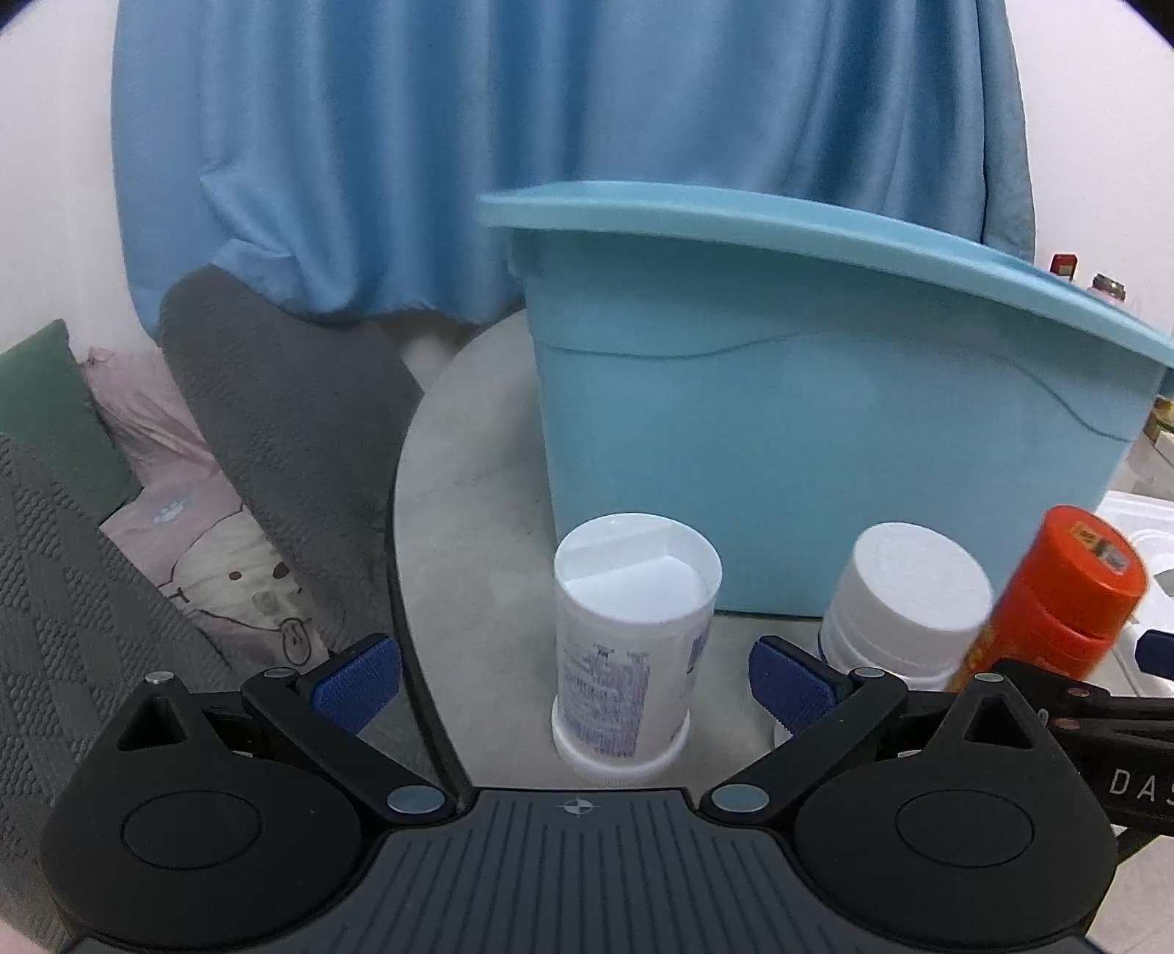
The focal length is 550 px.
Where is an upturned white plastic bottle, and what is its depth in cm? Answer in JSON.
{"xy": [633, 646], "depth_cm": 13.4}
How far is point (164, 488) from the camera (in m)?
0.925
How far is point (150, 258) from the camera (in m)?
0.641
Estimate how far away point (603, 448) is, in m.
0.196
